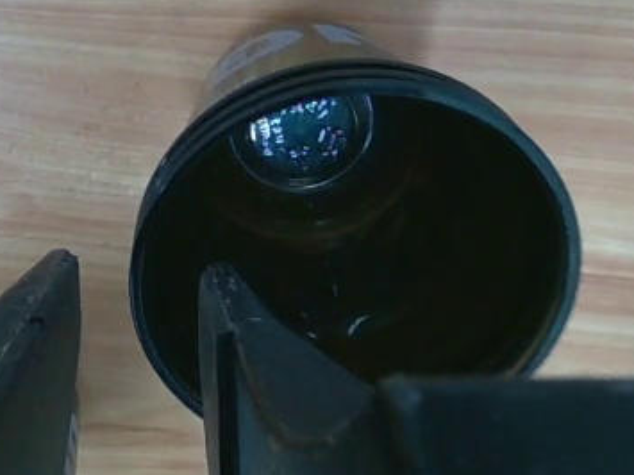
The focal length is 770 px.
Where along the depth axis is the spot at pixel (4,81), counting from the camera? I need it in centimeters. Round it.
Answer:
I'd say 23 cm.
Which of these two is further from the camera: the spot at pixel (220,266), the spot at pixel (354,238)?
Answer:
the spot at pixel (354,238)
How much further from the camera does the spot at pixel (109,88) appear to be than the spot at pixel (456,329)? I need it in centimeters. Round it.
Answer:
By about 5 cm.
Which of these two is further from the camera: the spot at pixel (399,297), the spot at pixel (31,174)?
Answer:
The spot at pixel (31,174) sits farther back.
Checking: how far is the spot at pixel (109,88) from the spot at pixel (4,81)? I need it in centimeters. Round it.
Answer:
roughly 3 cm
